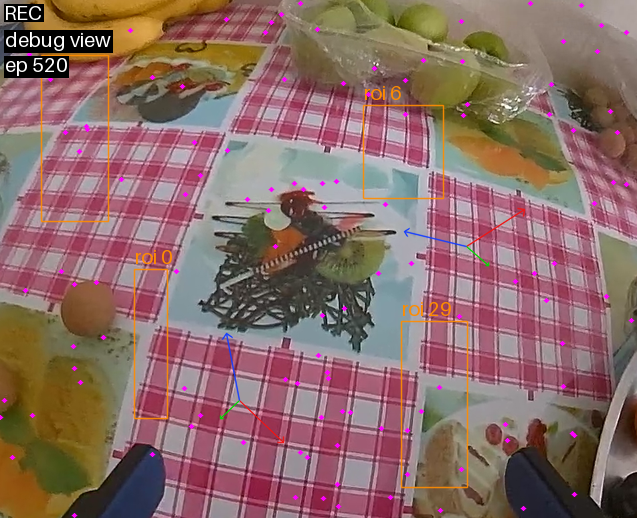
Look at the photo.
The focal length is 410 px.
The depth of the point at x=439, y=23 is 29 centimetres.
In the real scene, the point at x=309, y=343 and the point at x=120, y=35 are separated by 29 centimetres, point to point.
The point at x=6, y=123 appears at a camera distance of 25 centimetres.
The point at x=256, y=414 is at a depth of 16 centimetres.
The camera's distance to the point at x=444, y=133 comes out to 26 centimetres.
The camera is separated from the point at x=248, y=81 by 27 centimetres.
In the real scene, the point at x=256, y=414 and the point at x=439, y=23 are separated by 32 centimetres, point to point.
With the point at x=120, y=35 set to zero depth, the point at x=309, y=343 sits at -9 centimetres.
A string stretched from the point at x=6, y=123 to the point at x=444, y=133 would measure 33 centimetres.
